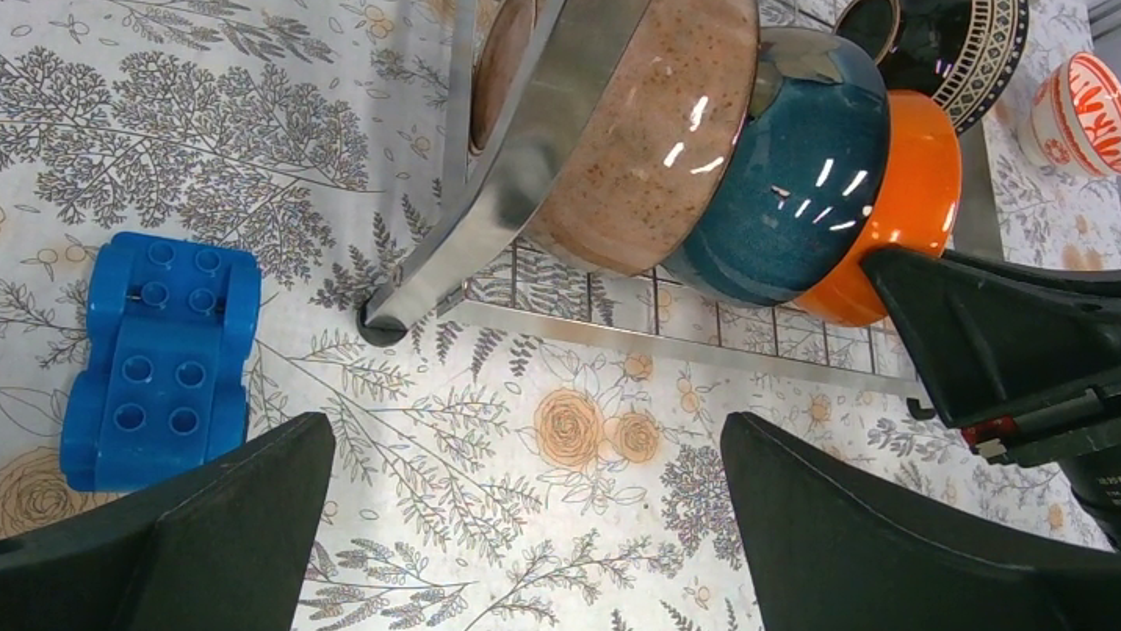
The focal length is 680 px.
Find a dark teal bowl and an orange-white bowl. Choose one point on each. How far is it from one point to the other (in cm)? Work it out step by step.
Dark teal bowl: pixel (778, 226), depth ≈ 25.5 cm
Orange-white bowl: pixel (911, 216), depth ≈ 28.2 cm
Offset across the image ≈ 6.7 cm
Depth offset = 28.2 - 25.5 = 2.7 cm
Straight-line distance = sqrt(offset across the image^2 + depth offset^2) = sqrt(6.7^2 + 2.7^2) = 7.2 cm
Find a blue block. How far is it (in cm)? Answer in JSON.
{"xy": [157, 406], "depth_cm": 22.5}
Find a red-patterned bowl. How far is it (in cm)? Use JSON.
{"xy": [1077, 132], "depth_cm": 55.5}
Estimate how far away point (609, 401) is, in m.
0.353
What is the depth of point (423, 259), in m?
0.222
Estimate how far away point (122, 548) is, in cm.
7.3
